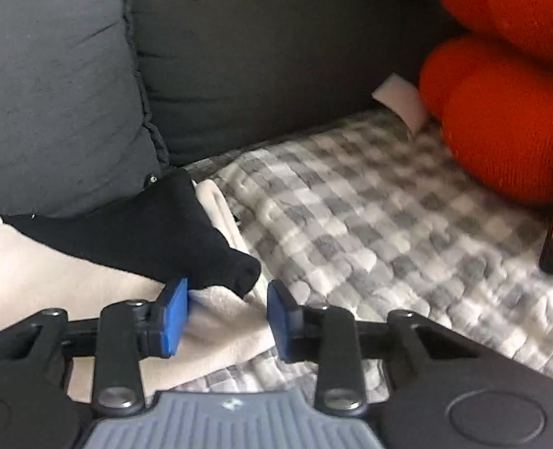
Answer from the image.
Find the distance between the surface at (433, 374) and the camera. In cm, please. ~6.8 cm.
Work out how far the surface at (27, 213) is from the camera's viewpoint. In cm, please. ~28.4 cm.
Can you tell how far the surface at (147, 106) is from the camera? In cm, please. ~37.5 cm.
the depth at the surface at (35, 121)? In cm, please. ~27.0 cm.
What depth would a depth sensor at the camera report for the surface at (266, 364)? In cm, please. ~18.2 cm.
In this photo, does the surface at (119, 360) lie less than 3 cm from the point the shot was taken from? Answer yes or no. No.
